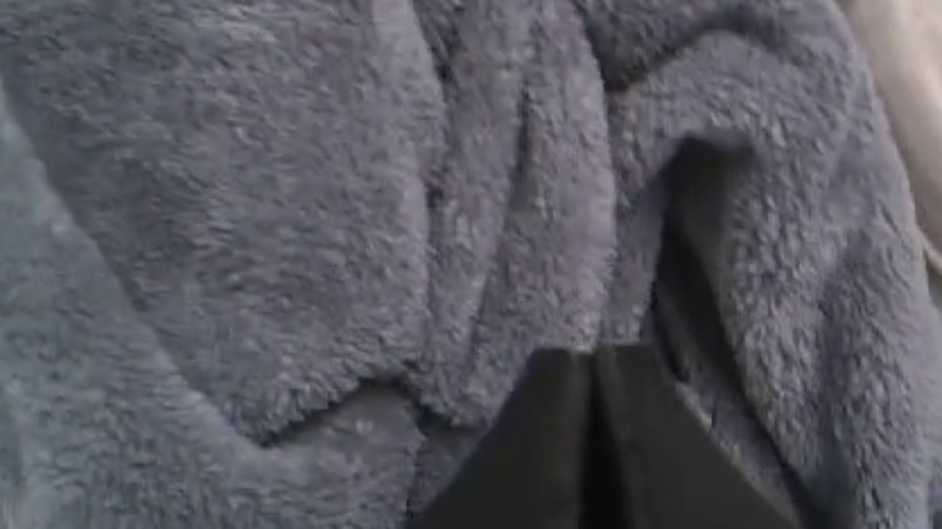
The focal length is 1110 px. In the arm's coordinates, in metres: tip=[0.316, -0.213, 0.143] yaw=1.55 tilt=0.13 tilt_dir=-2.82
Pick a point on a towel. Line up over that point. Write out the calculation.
Towel: at (342, 48)
Where the gripper would land: (610, 226)
Error right in the image ≈ -0.048 m
Error up in the image ≈ 0.035 m
Image right, in the arm's axes = (cos(yaw), sin(yaw)) = (cos(1.55), sin(1.55)) = (0.021, 1.000)
Image up, in the arm's axes = (-sin(yaw), cos(yaw)) = (-1.000, 0.021)
Move = error right × image right + error up × image up = -0.048 × (0.021, 1.000) + 0.035 × (-1.000, 0.021) = (-0.036, -0.047) m
Target = tip + move = (0.316, -0.213) + (-0.036, -0.047) = (0.280, -0.260) m
Length of the move = √((-0.036)² + (-0.047)²) = 0.059 m
Lined up to begin with (within 0.02 m)? 0.059 ≥ 0.02, so no
